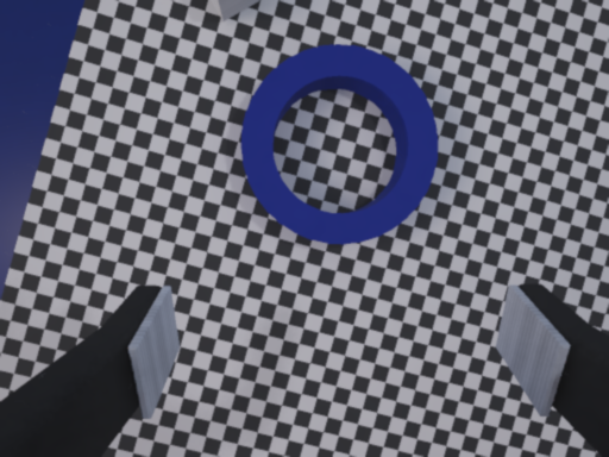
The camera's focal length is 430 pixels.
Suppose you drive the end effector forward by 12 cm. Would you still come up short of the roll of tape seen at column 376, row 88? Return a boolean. true
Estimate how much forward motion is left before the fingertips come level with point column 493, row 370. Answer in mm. About 113 mm along the axis.
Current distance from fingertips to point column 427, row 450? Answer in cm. Approximately 20.1 cm.
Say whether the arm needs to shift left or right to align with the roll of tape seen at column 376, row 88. Looks like right.
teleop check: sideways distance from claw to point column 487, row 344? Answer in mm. I'd say 107 mm right.
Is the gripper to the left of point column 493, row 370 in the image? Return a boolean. true
